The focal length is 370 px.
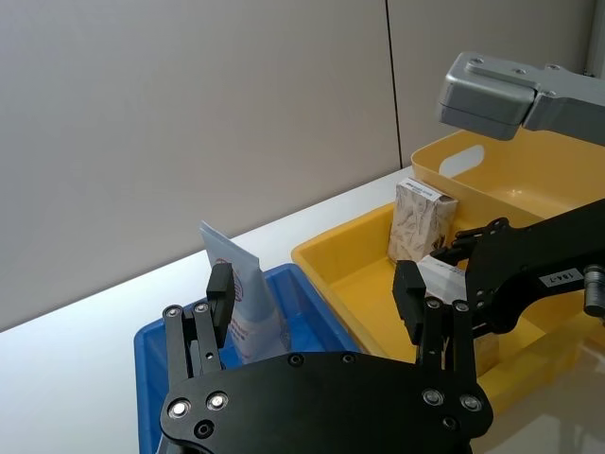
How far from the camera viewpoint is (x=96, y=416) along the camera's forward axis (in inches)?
14.87

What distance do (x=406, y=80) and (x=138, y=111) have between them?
458 mm

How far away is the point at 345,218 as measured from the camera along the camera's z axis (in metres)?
0.623

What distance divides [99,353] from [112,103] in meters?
0.307

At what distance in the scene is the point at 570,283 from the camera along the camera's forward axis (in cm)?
19.7

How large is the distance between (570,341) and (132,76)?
0.523m

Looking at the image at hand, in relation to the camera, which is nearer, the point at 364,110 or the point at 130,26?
the point at 130,26

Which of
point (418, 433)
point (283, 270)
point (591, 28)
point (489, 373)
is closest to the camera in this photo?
point (418, 433)

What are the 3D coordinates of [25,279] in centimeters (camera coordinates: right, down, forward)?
(-37.6, 7.0, 50.1)

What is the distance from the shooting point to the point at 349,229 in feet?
1.494

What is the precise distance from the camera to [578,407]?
0.296 meters

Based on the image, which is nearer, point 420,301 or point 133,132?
point 420,301

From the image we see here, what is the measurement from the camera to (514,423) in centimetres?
29.0

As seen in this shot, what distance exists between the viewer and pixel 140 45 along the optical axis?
0.447 metres

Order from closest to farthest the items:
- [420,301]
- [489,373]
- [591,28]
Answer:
1. [420,301]
2. [489,373]
3. [591,28]

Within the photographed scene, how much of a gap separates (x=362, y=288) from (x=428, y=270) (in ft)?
0.620

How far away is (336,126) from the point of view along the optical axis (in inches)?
25.48

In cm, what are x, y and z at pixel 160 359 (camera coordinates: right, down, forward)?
(-14.7, 13.7, 38.5)

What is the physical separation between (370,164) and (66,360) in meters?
0.574

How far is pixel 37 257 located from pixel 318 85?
474 mm

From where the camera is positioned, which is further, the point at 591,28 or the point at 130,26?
the point at 591,28

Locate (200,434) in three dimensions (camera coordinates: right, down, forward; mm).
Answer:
(-28, 57, 102)

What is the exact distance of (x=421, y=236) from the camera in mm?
415
